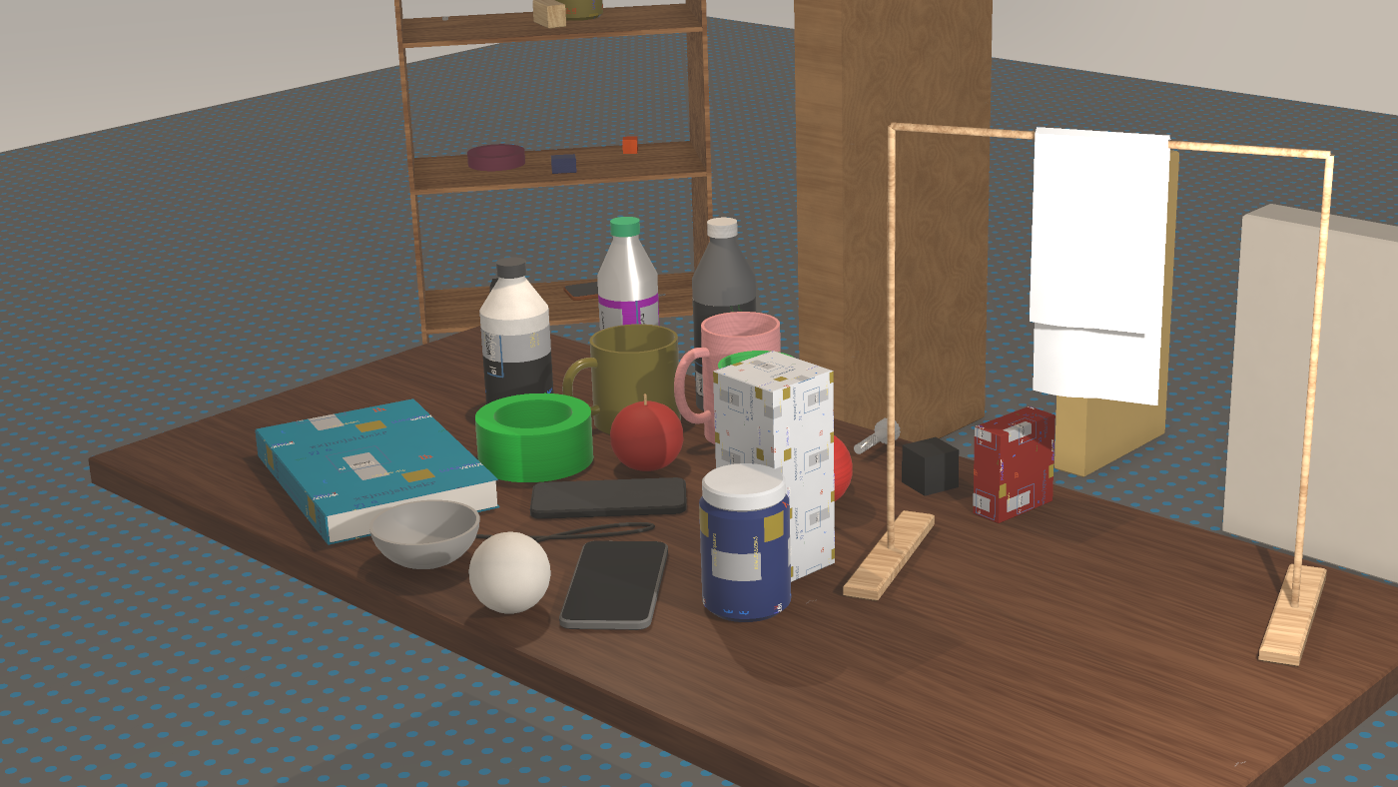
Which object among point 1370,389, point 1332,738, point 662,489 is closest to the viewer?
point 1332,738

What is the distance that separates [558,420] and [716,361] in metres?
0.17

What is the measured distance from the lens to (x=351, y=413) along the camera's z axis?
2.07 metres

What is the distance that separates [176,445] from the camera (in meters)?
2.08

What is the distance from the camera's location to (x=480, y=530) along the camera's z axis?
1.86 m

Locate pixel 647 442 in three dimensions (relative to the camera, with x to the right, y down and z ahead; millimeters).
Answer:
(-48, 46, 1943)

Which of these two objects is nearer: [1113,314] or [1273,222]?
[1113,314]

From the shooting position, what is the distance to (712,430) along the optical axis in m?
2.04

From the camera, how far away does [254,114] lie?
6.61 m

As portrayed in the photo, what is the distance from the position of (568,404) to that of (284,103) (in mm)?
4974

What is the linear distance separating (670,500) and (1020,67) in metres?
5.27

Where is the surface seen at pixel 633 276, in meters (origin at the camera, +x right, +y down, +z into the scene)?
(-0.066, -0.119, 2.100)

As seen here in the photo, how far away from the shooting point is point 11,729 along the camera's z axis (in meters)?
2.96

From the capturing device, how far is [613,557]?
178.2 cm

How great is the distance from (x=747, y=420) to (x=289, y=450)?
0.51 metres

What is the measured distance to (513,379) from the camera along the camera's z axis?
2080 mm

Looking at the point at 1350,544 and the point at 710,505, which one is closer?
the point at 710,505
